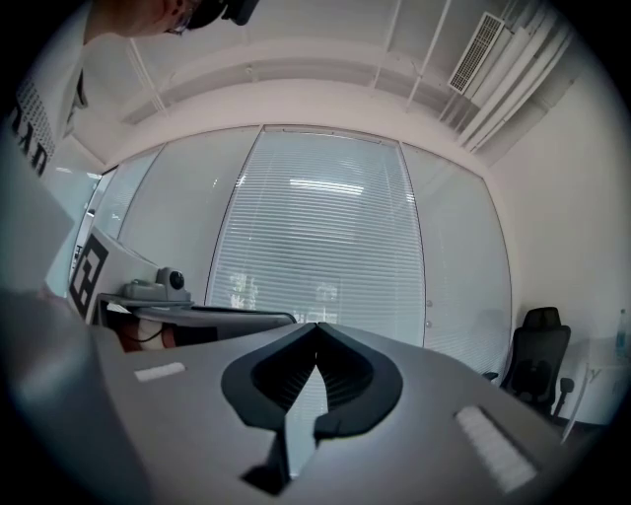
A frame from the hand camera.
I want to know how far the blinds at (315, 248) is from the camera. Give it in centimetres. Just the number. 71.5
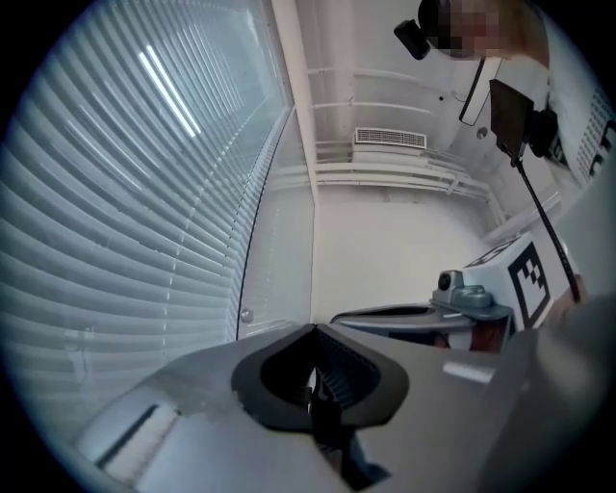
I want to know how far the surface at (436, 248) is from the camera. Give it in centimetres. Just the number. 176.0
